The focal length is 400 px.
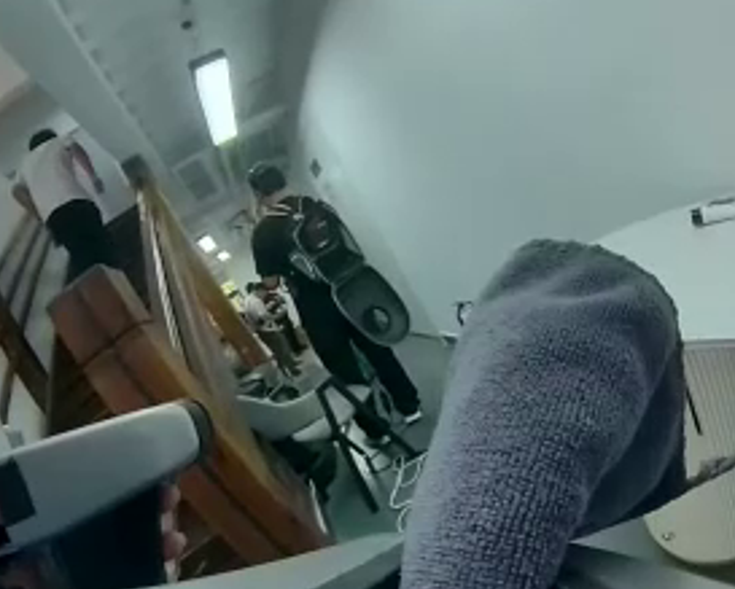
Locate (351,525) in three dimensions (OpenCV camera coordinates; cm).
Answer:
(-11.9, 112.6, 182.5)

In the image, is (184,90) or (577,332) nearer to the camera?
(577,332)

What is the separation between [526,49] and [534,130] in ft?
0.83

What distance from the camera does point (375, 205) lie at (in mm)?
2968

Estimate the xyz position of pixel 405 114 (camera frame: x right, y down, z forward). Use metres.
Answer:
(0.153, -0.855, 1.870)

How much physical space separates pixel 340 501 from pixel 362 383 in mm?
702

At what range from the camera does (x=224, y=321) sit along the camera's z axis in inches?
118.24

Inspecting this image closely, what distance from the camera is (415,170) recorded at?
209.8 centimetres

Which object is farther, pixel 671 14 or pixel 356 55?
pixel 356 55

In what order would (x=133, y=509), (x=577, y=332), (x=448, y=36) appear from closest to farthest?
(x=577, y=332), (x=133, y=509), (x=448, y=36)

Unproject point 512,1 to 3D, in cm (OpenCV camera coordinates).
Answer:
(35.8, -83.1, 96.9)

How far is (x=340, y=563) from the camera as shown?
8.0 cm

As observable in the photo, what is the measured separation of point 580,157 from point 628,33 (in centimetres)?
39.6

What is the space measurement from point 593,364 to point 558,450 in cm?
2.3

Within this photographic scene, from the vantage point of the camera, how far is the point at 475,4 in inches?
43.24

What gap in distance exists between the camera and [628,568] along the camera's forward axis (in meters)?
0.06

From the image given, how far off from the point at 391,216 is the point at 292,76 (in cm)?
136.9

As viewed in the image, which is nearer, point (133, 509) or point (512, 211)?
point (133, 509)

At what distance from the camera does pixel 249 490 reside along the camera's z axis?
0.90 metres

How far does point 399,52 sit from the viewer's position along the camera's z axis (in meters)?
1.61

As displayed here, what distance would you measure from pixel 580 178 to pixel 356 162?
1926mm

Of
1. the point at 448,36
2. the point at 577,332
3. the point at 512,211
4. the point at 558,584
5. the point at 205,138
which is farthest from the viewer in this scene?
the point at 205,138

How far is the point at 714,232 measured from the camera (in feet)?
1.85
